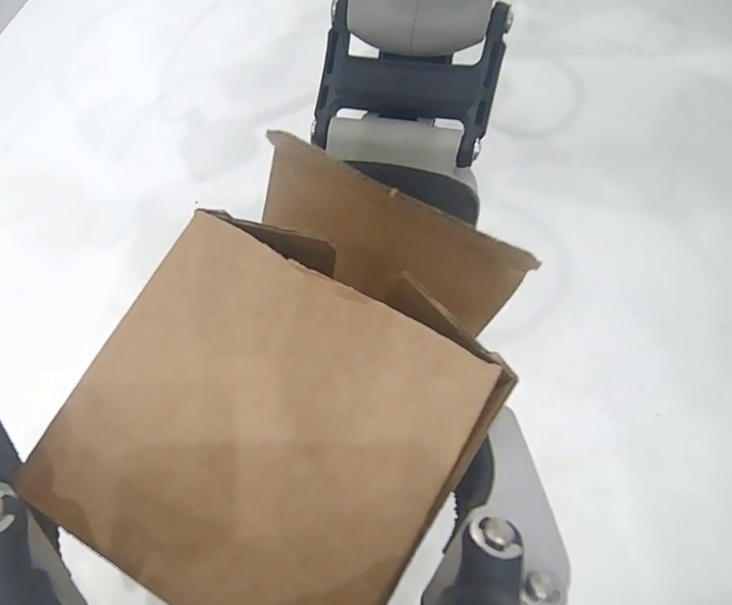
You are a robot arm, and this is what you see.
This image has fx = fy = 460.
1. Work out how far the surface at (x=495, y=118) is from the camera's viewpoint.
about 27.4 centimetres
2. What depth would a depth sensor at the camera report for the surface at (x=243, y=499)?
about 8.6 centimetres
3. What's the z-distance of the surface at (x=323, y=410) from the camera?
about 9.7 centimetres
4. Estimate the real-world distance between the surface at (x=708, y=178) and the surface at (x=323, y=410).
about 25.7 centimetres
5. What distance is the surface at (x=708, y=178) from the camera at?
about 26.7 centimetres
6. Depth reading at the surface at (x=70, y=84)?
about 26.4 centimetres
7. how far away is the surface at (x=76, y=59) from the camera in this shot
about 27.6 centimetres
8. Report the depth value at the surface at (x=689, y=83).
about 30.2 centimetres
